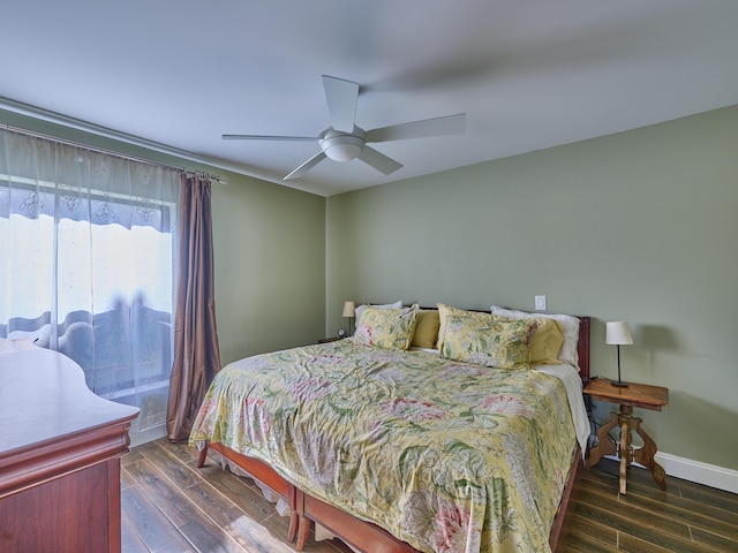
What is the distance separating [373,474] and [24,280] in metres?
2.59

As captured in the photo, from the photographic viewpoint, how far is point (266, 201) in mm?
3791

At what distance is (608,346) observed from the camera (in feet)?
8.56

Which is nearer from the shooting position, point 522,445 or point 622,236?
point 522,445

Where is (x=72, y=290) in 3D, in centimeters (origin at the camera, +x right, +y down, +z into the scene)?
(-214, 10, 240)

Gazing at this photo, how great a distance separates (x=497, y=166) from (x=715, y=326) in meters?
2.00

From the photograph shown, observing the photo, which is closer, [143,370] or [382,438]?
[382,438]

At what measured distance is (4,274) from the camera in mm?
2143

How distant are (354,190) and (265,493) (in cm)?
331

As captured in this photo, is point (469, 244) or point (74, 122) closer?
point (74, 122)

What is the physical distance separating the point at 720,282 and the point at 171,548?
3675mm

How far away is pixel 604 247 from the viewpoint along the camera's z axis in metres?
2.63

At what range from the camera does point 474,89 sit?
2029 mm

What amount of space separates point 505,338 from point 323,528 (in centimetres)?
164

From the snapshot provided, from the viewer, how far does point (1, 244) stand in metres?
2.13

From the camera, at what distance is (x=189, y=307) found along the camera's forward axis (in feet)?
9.69

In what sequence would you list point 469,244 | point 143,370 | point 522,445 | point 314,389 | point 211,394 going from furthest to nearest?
point 469,244 → point 143,370 → point 211,394 → point 314,389 → point 522,445

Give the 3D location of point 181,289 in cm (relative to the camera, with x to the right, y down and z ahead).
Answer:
(-165, 12, 293)

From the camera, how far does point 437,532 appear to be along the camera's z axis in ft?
3.94

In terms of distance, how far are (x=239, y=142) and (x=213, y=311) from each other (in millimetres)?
1545

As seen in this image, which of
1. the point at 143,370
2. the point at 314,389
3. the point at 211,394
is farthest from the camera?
the point at 143,370

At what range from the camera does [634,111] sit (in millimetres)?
2273

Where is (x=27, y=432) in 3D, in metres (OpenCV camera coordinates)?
(-0.71, 0.32, 0.69)
